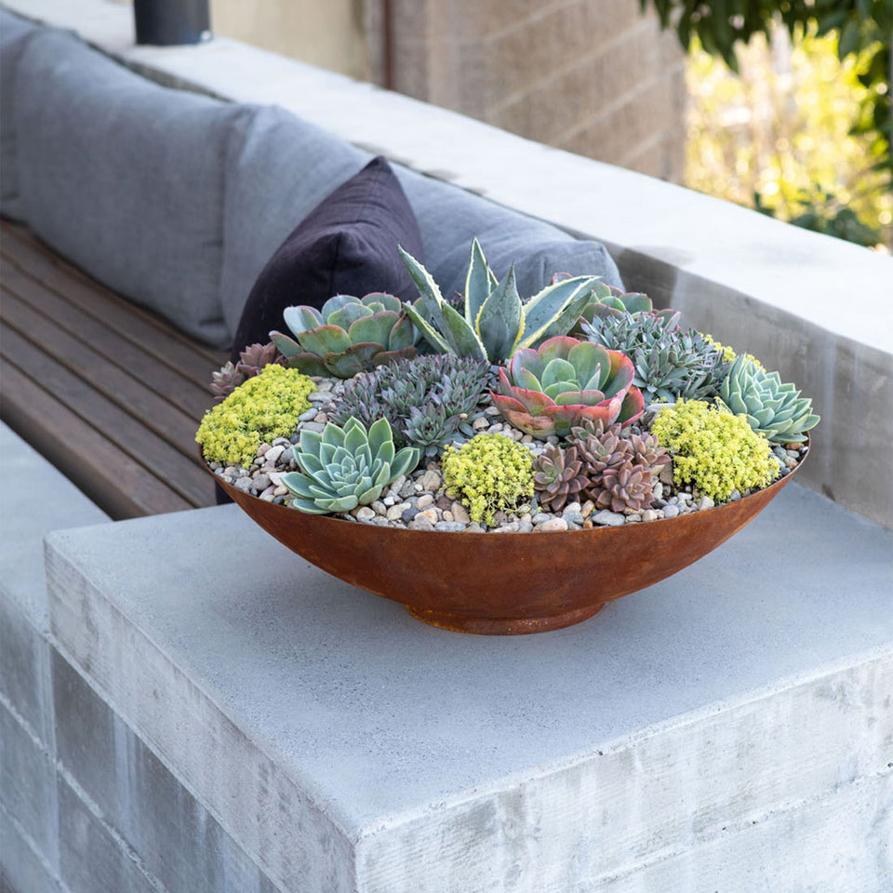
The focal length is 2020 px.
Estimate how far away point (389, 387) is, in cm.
226.7
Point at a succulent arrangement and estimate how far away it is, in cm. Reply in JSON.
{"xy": [499, 411], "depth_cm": 226.3}
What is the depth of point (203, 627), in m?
2.38
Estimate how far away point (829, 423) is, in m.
2.71
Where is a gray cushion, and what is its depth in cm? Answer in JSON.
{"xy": [440, 207], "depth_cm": 311.5}
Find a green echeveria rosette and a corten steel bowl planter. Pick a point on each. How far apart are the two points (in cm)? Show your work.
Green echeveria rosette: pixel (566, 387), depth ≈ 220.1 cm
Corten steel bowl planter: pixel (503, 563), depth ≈ 216.4 cm
Offset across the image ≈ 20.2 cm
Depth offset = 220.1 - 216.4 = 3.7 cm
Total distance = √(offset across the image² + depth offset²) = √(20.2² + 3.7²) = 20.5 cm
